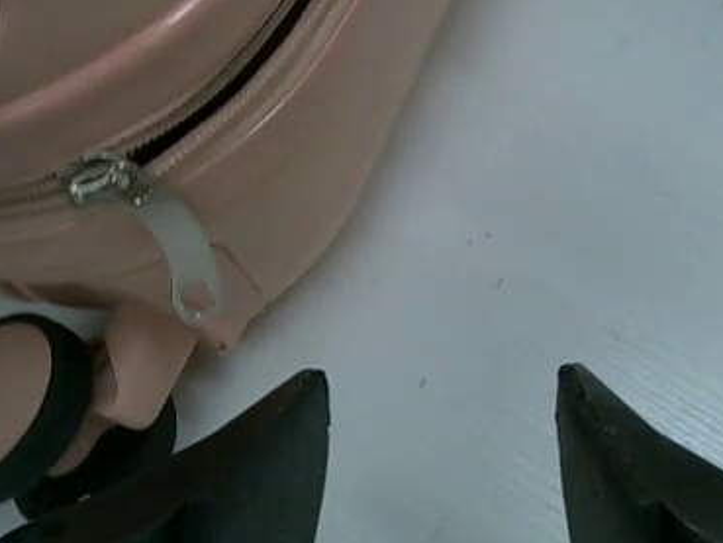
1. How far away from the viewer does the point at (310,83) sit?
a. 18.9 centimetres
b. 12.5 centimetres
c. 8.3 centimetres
a.
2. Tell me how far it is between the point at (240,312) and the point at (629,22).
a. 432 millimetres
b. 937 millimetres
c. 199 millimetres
c.
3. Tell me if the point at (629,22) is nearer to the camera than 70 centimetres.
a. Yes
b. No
a.
